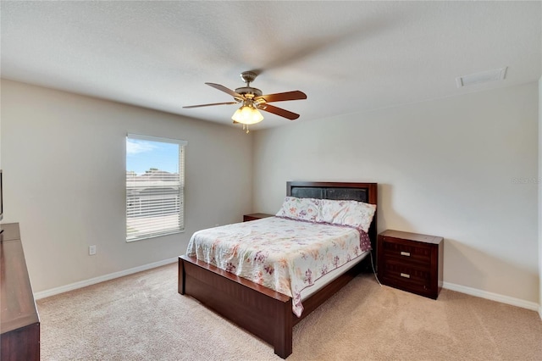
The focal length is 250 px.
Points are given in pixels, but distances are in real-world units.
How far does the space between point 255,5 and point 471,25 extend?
1.45 m

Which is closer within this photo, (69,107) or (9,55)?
(9,55)

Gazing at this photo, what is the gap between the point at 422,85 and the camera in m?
2.74

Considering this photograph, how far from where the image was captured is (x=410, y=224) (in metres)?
3.40

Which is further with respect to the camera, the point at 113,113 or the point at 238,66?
the point at 113,113

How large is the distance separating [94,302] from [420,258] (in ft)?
12.1

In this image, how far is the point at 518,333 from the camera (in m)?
2.20

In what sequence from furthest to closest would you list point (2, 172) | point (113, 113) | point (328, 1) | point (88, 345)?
point (113, 113) > point (2, 172) > point (88, 345) > point (328, 1)

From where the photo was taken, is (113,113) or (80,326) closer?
(80,326)

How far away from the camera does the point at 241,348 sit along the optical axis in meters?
2.01

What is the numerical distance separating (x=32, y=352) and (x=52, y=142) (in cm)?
302

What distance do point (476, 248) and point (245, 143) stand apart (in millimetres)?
4106

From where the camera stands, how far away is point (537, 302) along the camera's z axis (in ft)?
8.52

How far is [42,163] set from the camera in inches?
113

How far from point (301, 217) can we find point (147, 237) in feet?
7.77

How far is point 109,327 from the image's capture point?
228 centimetres

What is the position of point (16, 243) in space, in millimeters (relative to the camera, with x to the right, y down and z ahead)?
(-1801, 446, 1770)

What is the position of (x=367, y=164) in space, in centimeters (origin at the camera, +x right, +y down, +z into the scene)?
(148, -24, 380)

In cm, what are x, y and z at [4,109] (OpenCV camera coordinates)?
(-281, -75, 264)

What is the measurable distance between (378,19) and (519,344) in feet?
9.10

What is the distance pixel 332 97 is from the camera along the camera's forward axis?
10.4 feet

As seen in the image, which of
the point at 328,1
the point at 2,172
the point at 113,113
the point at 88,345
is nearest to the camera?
the point at 328,1

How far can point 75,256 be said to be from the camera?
122 inches
